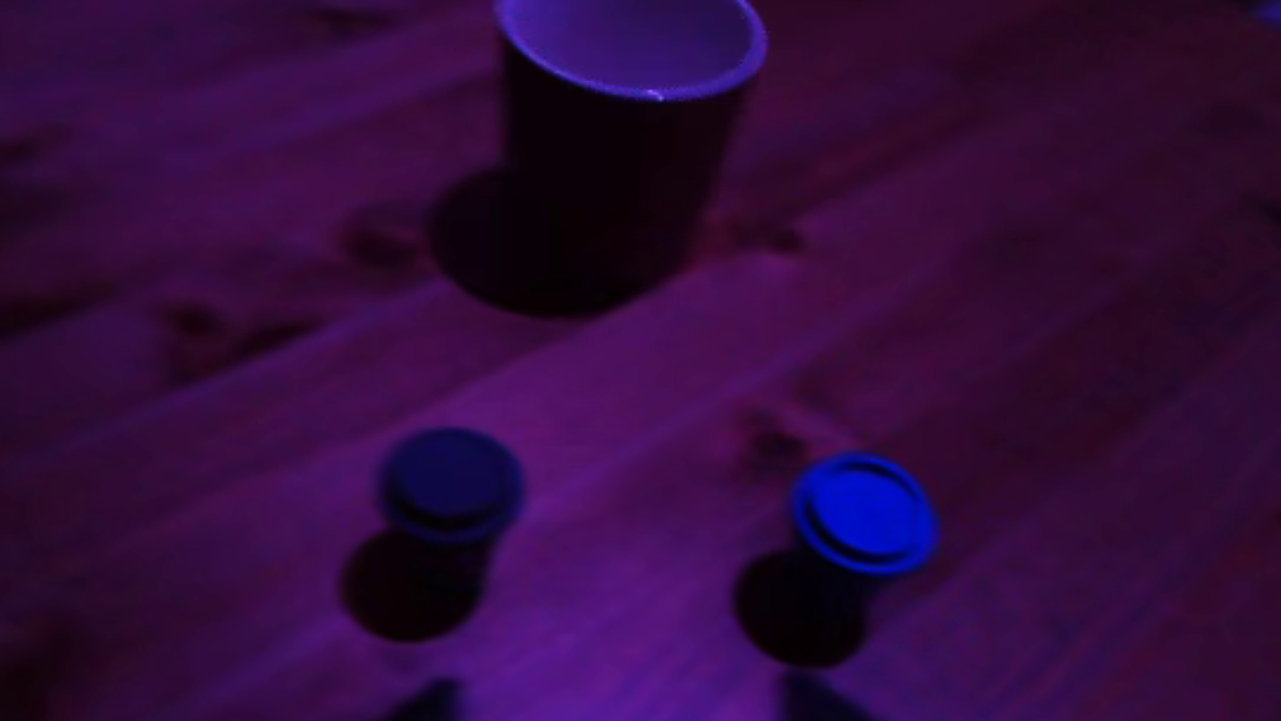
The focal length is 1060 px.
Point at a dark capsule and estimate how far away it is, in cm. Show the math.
Position in the image: (452, 499)
Edge pixels: (380, 470), (502, 533)
Span in pixels = sqrt((502 - 380)**2 + (533 - 470)**2) = 137 px
Actual span ~ 3.5 cm
Depth = focal length * actual span / span in pixels = 1060 * 3.5 / 137 = 27.1 cm
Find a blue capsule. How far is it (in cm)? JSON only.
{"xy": [863, 530], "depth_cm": 27.1}
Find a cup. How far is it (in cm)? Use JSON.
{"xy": [627, 121], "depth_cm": 31.0}
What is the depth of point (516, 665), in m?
0.281
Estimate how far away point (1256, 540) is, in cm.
33.6
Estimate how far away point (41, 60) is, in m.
0.419
